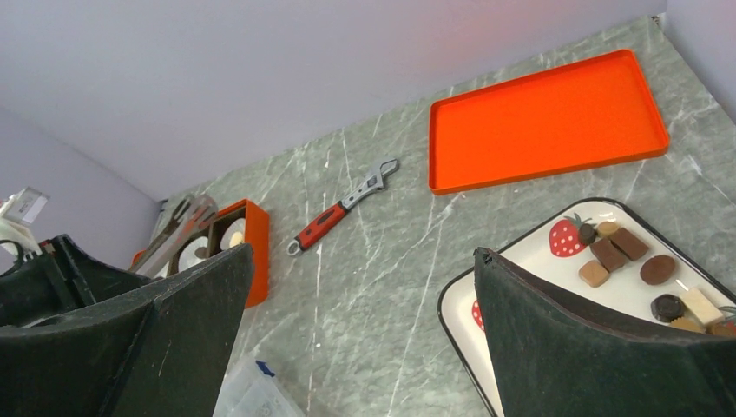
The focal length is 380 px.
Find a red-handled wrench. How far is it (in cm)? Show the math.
Position in the image: (384, 168)
Endpoints: (292, 256), (397, 160)
Span in the image = sqrt((397 - 292)^2 + (256 - 160)^2) = 142 px
True span: about 25.2 cm
Depth = focal length * true span / span in the image = 380 * 25.2 / 142 = 67.4 cm
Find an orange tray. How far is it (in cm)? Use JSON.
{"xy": [568, 119], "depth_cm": 56.5}
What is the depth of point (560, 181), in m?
0.522
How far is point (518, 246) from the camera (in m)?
0.487
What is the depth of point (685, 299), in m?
0.378
